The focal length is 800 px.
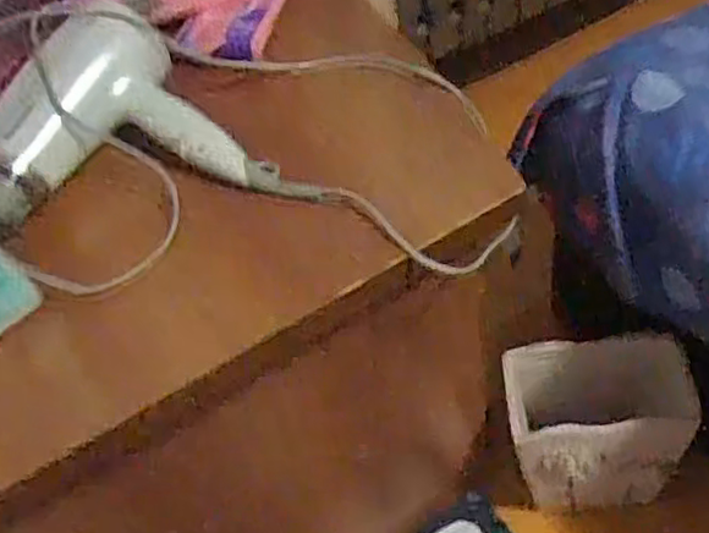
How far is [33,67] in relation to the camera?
2.321 ft

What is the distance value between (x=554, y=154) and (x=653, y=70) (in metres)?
0.139

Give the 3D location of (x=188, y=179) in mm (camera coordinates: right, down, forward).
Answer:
(-136, -74, 699)

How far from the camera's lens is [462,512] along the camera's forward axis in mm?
1055

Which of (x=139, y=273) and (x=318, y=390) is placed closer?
(x=139, y=273)

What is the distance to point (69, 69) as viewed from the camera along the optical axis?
742mm

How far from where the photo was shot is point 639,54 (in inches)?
33.12

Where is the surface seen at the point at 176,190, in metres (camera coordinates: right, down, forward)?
(-0.145, -0.064, 0.692)

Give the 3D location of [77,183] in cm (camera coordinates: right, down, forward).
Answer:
(-22.3, -6.8, 69.5)

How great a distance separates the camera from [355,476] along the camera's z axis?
1049 mm

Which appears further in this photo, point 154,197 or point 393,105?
point 393,105

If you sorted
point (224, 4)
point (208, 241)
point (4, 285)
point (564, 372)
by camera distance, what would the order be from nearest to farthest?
point (4, 285) → point (208, 241) → point (224, 4) → point (564, 372)

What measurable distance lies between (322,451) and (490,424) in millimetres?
217

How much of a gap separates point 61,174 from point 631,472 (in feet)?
2.318

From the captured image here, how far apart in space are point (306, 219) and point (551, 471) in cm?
49.4

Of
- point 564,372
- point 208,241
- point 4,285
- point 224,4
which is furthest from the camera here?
point 564,372

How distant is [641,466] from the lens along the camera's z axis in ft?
3.020

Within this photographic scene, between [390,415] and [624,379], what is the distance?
29.2 cm

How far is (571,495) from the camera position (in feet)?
3.221

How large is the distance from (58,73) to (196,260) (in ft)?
0.723

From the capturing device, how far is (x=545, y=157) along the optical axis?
0.872 metres

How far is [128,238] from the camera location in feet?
2.287

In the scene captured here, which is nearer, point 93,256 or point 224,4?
point 93,256
